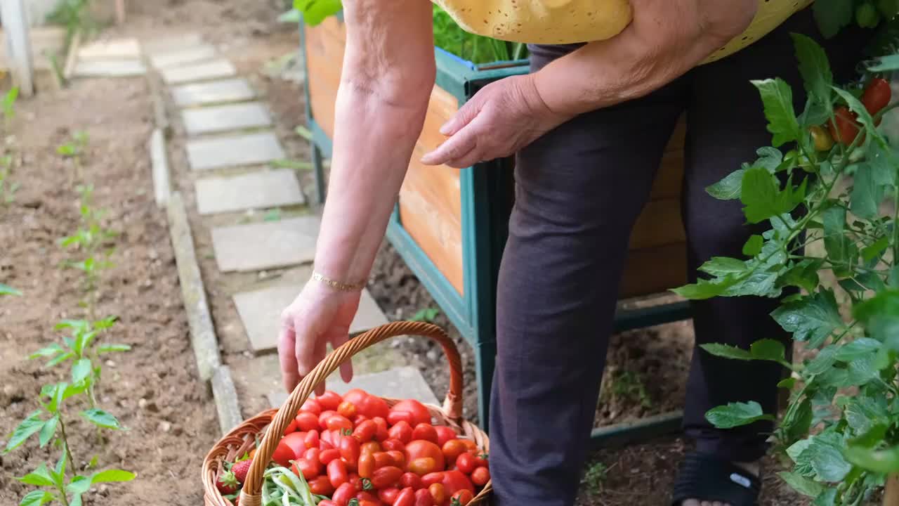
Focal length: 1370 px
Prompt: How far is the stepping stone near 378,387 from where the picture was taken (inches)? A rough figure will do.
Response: That's 97 in.

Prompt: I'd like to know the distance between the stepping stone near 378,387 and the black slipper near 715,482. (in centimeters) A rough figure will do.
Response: The distance is about 72 cm.

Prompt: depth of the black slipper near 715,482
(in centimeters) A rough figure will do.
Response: The black slipper near 715,482 sits about 196 cm away.

